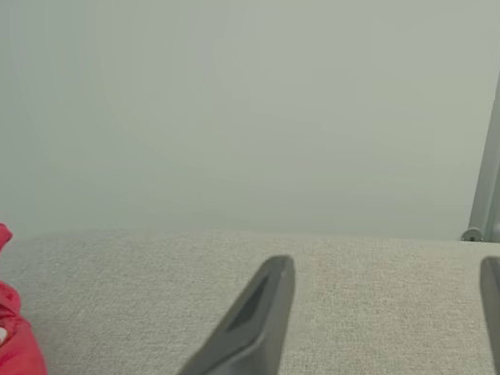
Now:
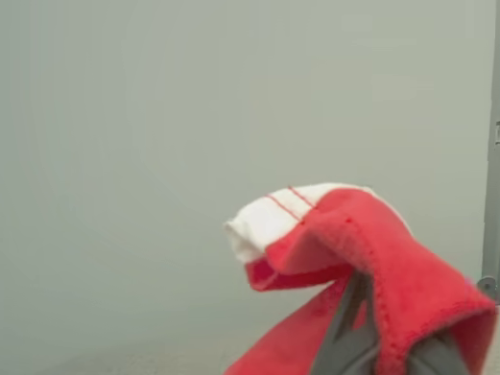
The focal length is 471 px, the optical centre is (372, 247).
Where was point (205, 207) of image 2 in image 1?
[198, 113]
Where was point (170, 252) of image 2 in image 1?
[154, 157]
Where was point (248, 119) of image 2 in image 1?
[254, 23]
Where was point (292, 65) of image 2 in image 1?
out of view
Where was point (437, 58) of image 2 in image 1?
out of view
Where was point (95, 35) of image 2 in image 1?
out of view
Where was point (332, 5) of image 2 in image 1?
out of view
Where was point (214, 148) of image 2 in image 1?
[215, 49]
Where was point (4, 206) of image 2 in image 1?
out of view
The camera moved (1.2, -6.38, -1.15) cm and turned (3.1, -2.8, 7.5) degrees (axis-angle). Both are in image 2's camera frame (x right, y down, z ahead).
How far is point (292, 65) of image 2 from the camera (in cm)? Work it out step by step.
Same point in image 1: out of view, so can't triangulate
Estimated depth ≈ 62.7 cm
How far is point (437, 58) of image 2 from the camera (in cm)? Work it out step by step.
Same point in image 1: out of view, so can't triangulate
Estimated depth ≈ 63.8 cm
